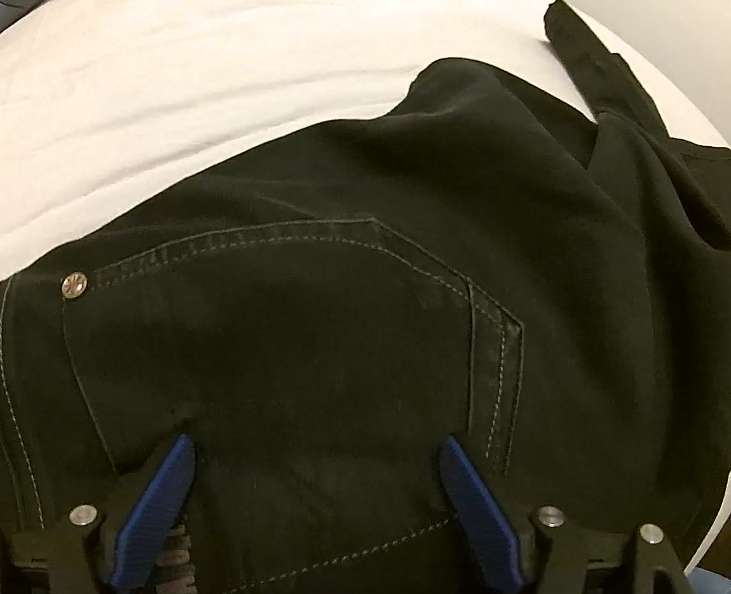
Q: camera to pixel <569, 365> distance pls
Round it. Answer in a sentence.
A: It's about 15 centimeters away.
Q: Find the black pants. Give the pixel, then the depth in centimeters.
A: <380, 283>, 15 centimeters
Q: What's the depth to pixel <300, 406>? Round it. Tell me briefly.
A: 13 centimeters or so.
